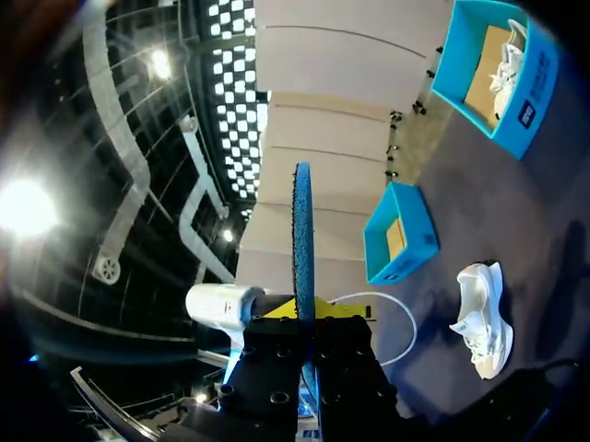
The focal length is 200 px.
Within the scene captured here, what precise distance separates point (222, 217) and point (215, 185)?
3.953ft

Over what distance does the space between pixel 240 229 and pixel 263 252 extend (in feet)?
16.342

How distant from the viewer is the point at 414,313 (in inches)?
24.62

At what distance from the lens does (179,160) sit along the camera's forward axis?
4376mm

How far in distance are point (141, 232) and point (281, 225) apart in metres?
3.848

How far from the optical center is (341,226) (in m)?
2.420

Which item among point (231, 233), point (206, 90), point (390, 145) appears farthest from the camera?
point (231, 233)

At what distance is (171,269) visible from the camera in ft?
14.392

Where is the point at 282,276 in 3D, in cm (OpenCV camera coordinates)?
(-27.2, 53.0, 198.9)

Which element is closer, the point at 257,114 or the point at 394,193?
the point at 394,193

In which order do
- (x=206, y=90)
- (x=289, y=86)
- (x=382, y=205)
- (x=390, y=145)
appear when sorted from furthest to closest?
(x=206, y=90) → (x=390, y=145) → (x=289, y=86) → (x=382, y=205)

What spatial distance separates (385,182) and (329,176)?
851 millimetres

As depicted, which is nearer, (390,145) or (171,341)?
(390,145)

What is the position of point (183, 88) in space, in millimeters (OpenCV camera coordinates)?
(-3388, -3750, 3457)

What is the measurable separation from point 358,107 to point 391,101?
0.587 m

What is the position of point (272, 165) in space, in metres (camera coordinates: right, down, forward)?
(-0.491, -0.835, 2.532)

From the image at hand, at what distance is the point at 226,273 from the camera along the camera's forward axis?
6.802 meters

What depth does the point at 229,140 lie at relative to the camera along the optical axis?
4.998 metres

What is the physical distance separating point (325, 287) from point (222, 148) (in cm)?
524.4

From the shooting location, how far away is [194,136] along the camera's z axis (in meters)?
4.629

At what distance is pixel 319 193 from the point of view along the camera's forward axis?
101.60 inches

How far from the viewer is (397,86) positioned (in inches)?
63.17
